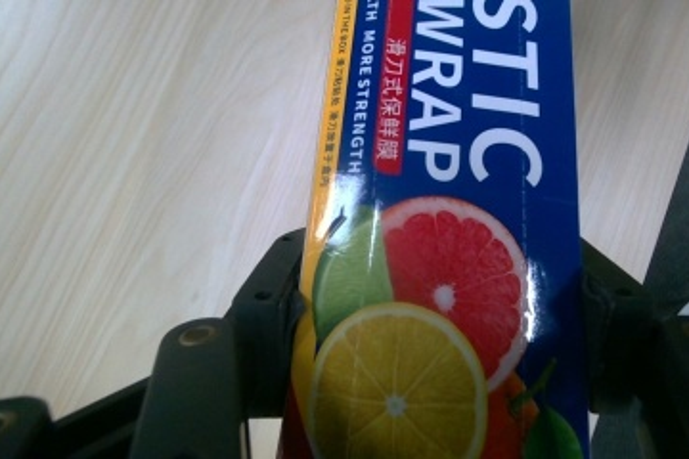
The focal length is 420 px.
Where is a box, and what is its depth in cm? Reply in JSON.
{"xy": [439, 364], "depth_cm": 7.5}
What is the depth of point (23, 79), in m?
0.215
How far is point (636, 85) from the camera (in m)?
0.255
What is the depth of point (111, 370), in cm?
21.1
